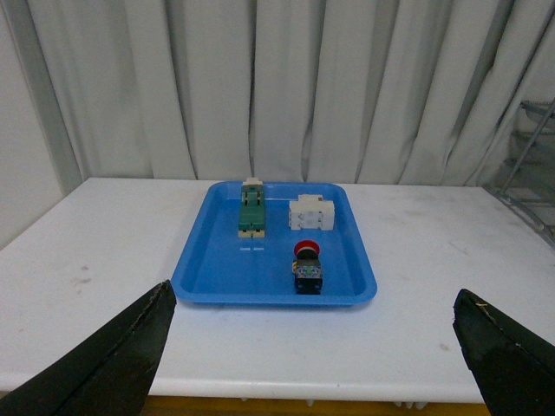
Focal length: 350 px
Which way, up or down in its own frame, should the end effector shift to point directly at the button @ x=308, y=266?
down

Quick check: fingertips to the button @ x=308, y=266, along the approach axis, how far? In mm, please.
293mm

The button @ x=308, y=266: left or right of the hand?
right

